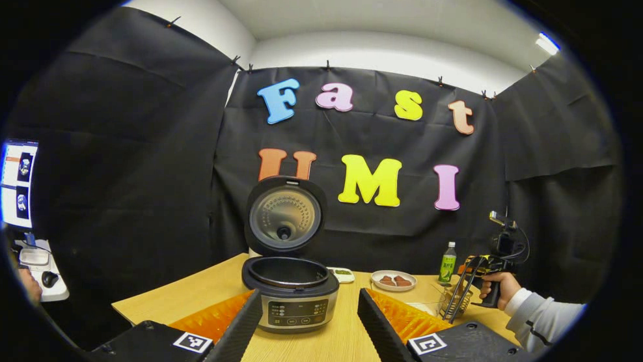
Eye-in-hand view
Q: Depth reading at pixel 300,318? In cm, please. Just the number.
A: 31.8
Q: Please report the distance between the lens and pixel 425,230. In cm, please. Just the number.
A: 103.6
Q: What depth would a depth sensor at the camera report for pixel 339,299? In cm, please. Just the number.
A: 55.4
